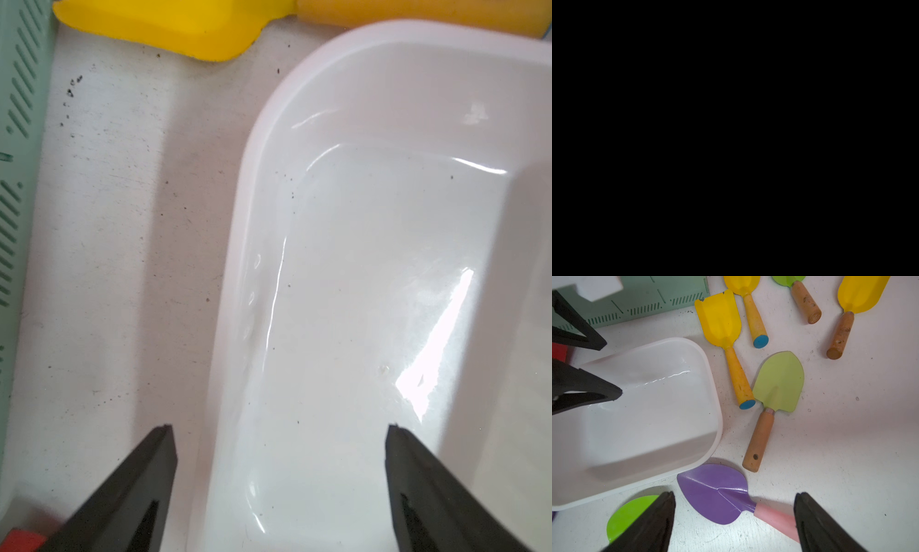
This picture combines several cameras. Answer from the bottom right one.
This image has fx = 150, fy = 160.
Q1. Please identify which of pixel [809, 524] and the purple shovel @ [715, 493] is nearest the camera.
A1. Pixel [809, 524].

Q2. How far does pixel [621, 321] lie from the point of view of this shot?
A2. It's about 30.3 centimeters away.

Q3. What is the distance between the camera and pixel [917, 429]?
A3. Estimated at 23.2 centimeters.

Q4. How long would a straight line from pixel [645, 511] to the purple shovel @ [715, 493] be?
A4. Somewhere around 16.2 centimeters.

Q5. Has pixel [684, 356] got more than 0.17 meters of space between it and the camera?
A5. Yes

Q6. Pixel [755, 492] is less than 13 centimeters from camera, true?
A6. No

